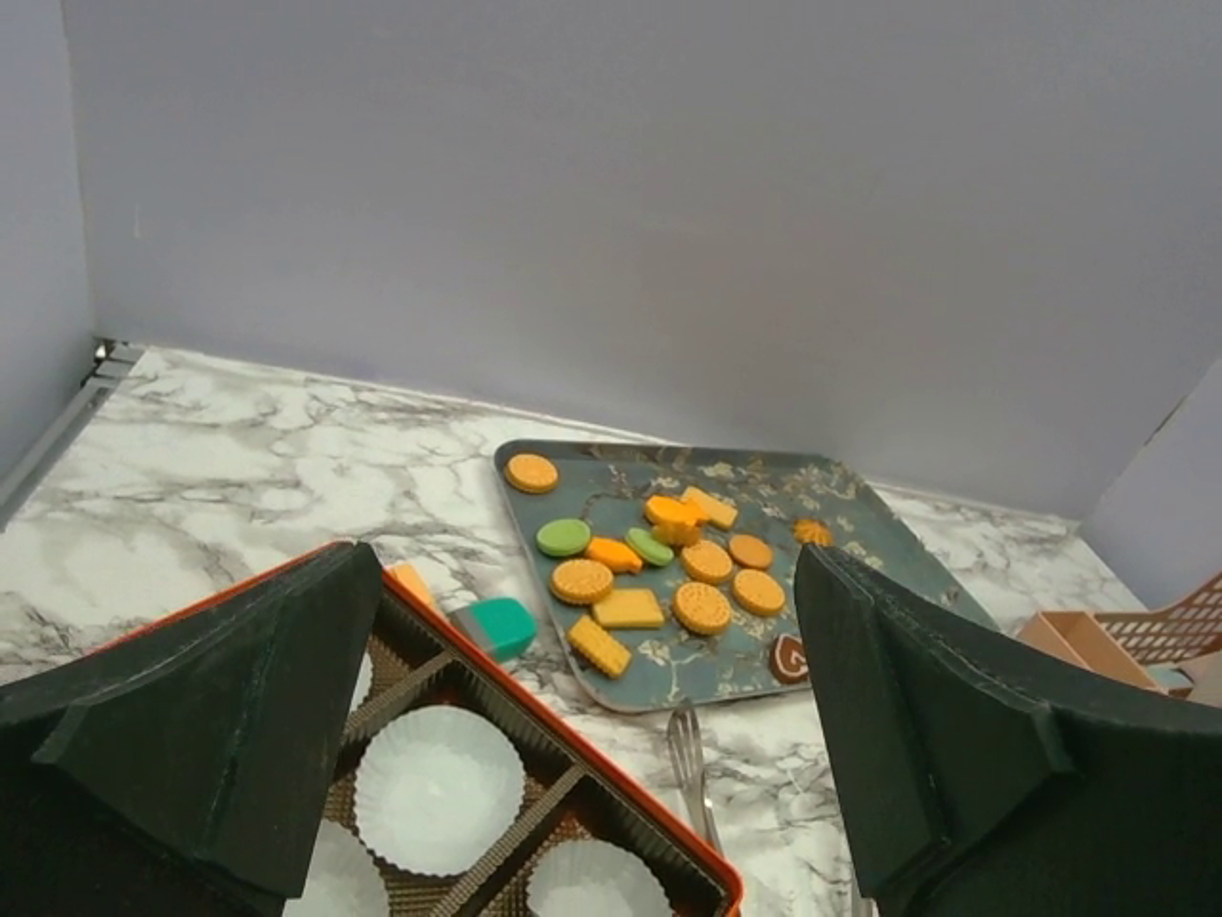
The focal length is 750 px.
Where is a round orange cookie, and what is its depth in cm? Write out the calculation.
Location: (701, 610)
Edge pixels: (680, 587), (722, 629)
Span in pixels = √((722 − 680)² + (629 − 587)²) = 59 px
Real span ≈ 4.7 cm
Distance from the camera = focal length × real span ÷ span in pixels = 750 × 4.7 ÷ 59 = 59.7 cm
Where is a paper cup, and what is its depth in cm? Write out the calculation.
Location: (440, 774)
Edge pixels: (395, 862), (479, 716)
Span in pixels = √((479 − 395)² + (862 − 716)²) = 168 px
Real span ≈ 9.0 cm
Distance from the camera = focal length × real span ÷ span in pixels = 750 × 9.0 ÷ 168 = 40.2 cm
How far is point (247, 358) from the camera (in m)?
0.725
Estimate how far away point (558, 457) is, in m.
0.735
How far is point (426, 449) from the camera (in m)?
0.692
